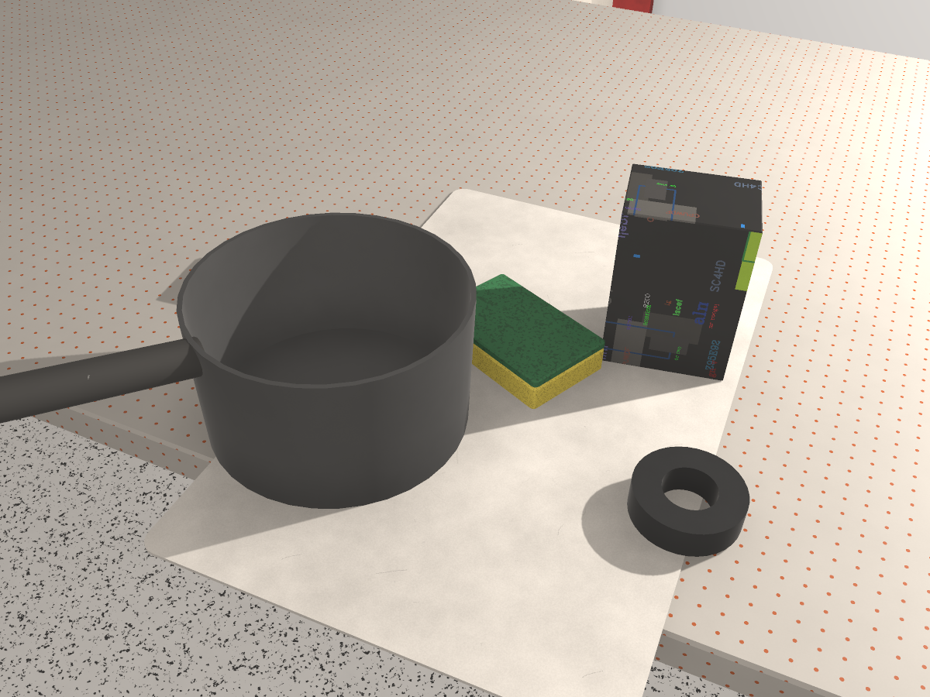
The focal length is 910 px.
required jaw opening for the roll of tape = 6.4 cm
required jaw opening for the box near (682, 269) = 8.3 cm
max dimension of the box near (682, 269) = 13.3 cm
